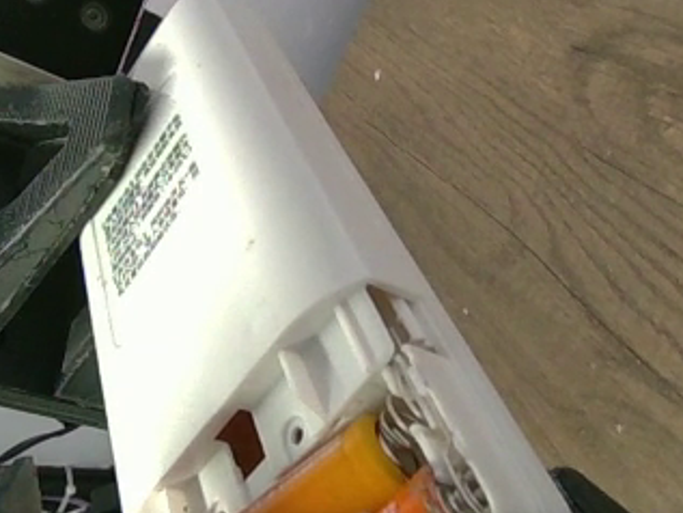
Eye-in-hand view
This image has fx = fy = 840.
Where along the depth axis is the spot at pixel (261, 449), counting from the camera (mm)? 101
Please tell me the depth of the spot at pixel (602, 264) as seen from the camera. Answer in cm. 39.6
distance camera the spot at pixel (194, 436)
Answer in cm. 10.3
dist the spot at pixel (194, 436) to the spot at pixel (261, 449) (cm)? 0.9
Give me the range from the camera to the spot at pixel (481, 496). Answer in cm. 8.0
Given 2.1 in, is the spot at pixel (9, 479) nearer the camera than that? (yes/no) No.
